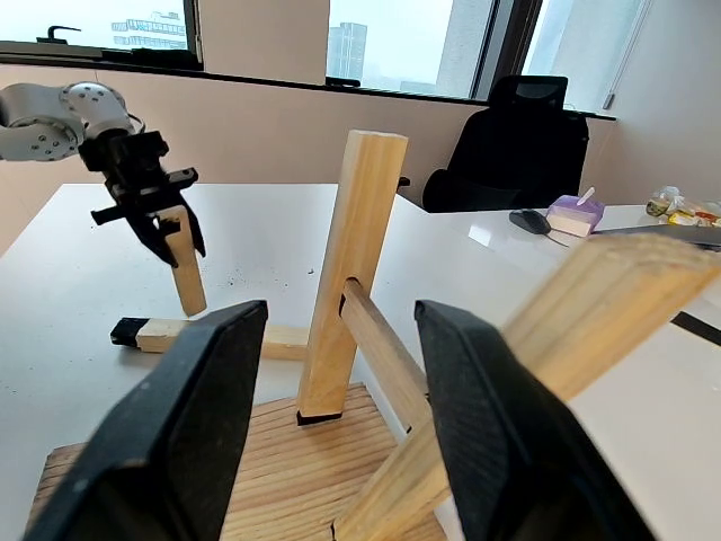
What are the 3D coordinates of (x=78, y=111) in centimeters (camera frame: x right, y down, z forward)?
(-25.7, -16.9, 32.1)

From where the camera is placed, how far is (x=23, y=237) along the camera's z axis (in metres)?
0.512

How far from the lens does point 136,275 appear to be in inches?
18.12

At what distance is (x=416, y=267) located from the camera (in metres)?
0.569

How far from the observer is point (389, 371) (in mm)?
186

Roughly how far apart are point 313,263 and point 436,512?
0.387m

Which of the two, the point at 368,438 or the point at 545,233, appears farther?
the point at 545,233

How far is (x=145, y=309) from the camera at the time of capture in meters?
0.402

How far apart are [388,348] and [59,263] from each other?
0.503 metres

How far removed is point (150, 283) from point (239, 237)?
18.2cm

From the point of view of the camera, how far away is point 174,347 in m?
0.073

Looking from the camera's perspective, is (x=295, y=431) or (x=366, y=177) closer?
(x=366, y=177)

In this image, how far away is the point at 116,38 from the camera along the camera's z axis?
117.8 cm

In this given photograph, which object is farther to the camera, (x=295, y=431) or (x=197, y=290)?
(x=197, y=290)

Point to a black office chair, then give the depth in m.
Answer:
[514,141], 1.425 m

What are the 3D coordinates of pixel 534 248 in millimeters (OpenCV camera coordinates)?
(373, -85, 696)

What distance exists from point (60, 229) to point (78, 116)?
1.037 ft

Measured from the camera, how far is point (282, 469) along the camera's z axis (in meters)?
0.239
